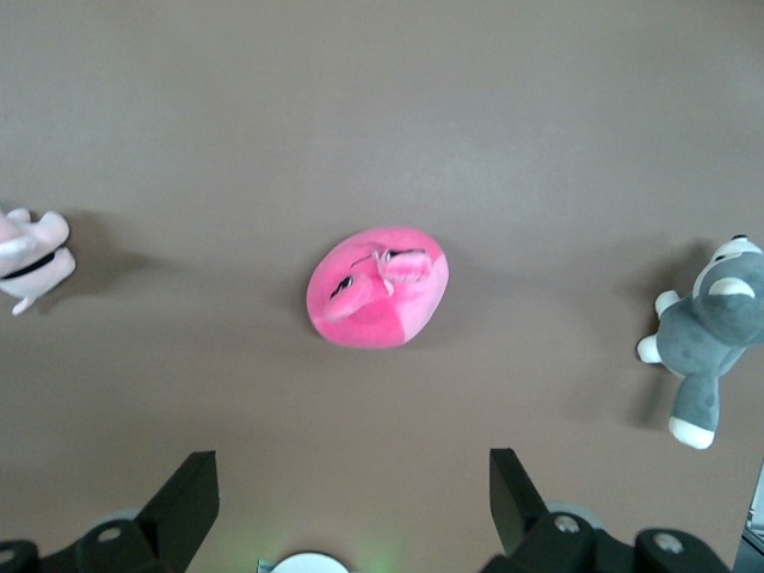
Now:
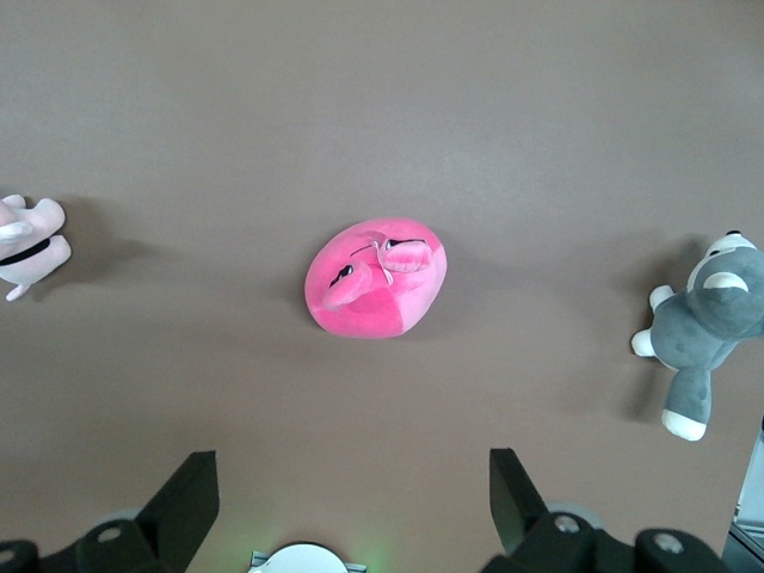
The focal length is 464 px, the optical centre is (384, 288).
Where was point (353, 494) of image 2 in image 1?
[358, 503]
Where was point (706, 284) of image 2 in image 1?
[711, 290]
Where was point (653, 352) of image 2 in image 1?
[659, 359]
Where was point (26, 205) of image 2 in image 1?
[31, 219]
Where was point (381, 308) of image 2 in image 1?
[382, 319]
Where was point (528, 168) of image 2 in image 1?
[529, 175]
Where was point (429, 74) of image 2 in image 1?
[428, 82]
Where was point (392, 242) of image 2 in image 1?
[391, 253]
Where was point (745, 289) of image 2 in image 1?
[751, 295]
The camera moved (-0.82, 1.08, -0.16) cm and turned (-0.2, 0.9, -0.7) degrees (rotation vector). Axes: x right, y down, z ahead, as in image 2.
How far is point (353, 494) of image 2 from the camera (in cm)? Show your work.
In image 1: (358, 503)
Lens distortion: small
With the camera's turn undone = (358, 503) rotated by (0.2, -0.9, 0.7) degrees = (348, 501)
Parallax in y = 501 − 494 = 7 px, too small to triangulate
Depth by eye ≈ 73.0 cm
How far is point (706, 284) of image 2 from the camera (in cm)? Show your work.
In image 1: (711, 290)
Lens distortion: small
With the camera's turn undone = (711, 290) rotated by (0.2, -0.9, 0.7) degrees = (700, 292)
Parallax in y = 292 − 284 = 8 px, too small to triangulate
Depth by eye ≈ 57.2 cm
